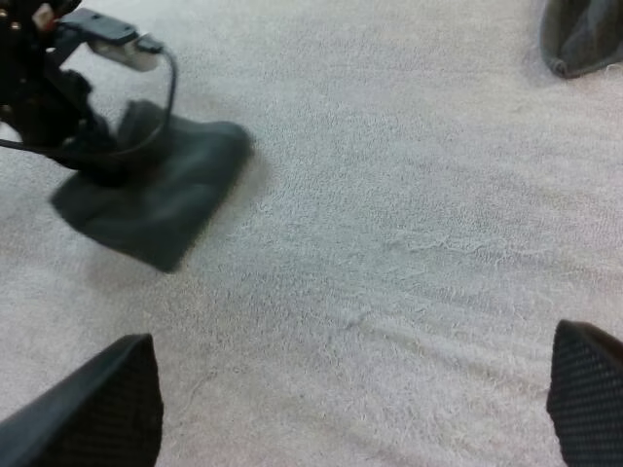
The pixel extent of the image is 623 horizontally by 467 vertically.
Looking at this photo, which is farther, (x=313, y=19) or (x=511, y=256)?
(x=313, y=19)

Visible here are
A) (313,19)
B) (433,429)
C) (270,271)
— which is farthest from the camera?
(313,19)

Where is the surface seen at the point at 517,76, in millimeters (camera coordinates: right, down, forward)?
(165, -138, 495)

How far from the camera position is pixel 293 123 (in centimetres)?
55.8

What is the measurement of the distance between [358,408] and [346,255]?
120 millimetres

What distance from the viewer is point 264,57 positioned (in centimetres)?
61.8

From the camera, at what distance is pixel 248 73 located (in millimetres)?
614

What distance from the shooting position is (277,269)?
1.572ft

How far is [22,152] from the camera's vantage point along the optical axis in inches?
26.56

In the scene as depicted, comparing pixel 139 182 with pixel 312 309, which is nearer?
pixel 312 309

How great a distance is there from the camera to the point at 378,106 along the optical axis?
53.1 centimetres

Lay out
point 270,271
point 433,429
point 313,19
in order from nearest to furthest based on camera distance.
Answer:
point 433,429
point 270,271
point 313,19

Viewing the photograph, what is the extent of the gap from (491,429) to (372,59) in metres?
0.353

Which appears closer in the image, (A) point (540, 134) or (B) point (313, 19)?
(A) point (540, 134)

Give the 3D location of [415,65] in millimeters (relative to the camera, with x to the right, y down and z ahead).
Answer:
(88, -161, 540)

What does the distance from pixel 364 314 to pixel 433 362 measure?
0.203 feet

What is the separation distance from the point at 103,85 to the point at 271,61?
213 mm

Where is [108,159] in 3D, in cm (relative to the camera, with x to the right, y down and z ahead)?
(-18.5, -7.4, 52.6)

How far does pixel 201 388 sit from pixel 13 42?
27.4cm

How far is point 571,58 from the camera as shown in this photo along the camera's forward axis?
0.473 metres

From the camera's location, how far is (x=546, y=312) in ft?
1.281

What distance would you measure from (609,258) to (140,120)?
0.452 metres

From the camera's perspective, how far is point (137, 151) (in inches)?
22.28
